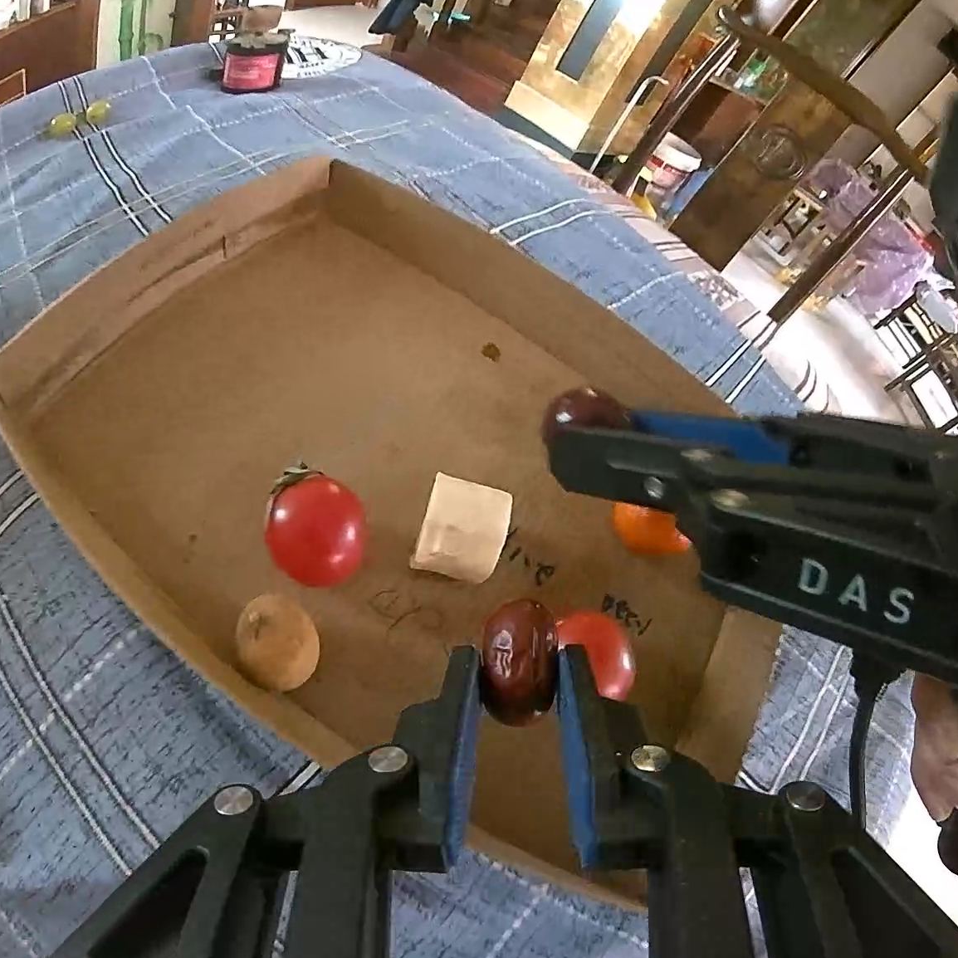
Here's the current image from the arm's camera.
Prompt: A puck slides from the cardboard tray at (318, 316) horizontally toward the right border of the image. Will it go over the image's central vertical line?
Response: Yes.

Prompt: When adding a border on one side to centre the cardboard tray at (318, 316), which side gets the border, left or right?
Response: Left.

